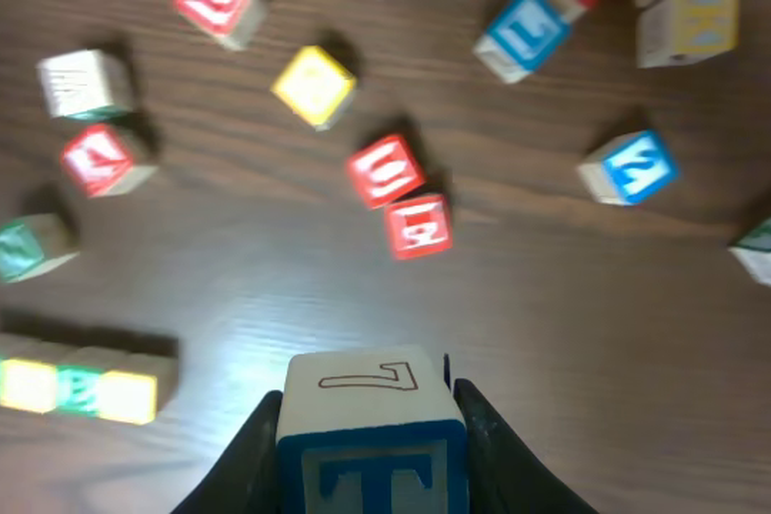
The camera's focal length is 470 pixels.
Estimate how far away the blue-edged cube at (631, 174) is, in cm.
25.3
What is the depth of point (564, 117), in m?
0.268
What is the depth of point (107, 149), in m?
0.248
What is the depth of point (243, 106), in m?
0.273
